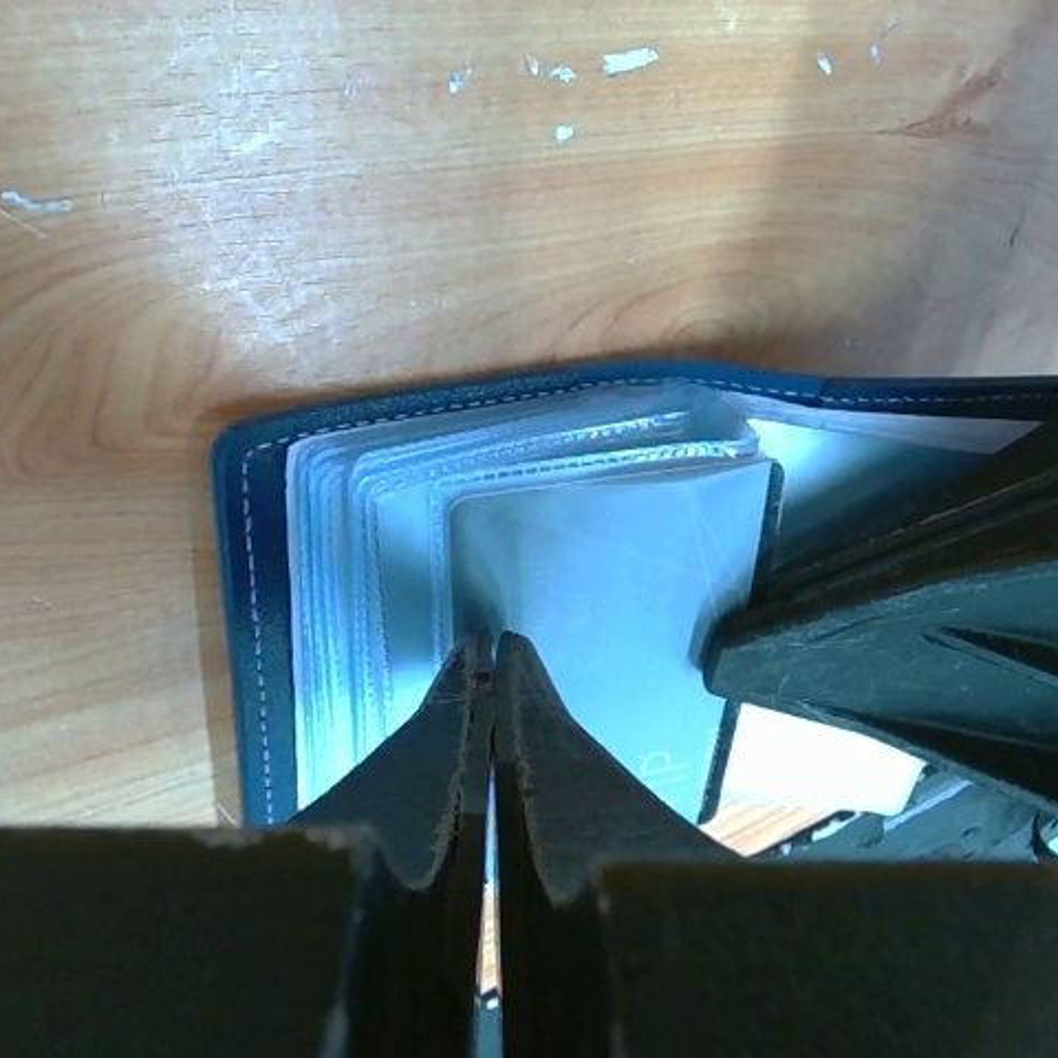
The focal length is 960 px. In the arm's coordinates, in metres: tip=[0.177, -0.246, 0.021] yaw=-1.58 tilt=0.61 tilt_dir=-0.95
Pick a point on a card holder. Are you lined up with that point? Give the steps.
Card holder: at (247, 620)
Where the gripper would land, going straight down: (439, 593)
Offset right in the picture ≈ -0.034 m
Offset up in the picture ≈ 0.012 m, ignoring height (the point only appears below the landing spot because of the viewpoint)
Picture right, in the arm's axes = (cos(yaw), sin(yaw)) = (cos(-1.58), sin(-1.58)) = (-0.009, -1.000)
Picture up, in the arm's axes = (-sin(yaw), cos(yaw)) = (1.000, -0.009)
Move = offset right × picture right + offset up × picture up = -0.034 × (-0.009, -1.000) + 0.012 × (1.000, -0.009) = (0.012, 0.034) m
Target = tip + move = (0.177, -0.246) + (0.012, 0.034) = (0.189, -0.212) m
Length of the move = √(0.012² + 0.034²) = 0.036 m
Lined up (within 0.02 m)? 0.036 ≥ 0.02, so no
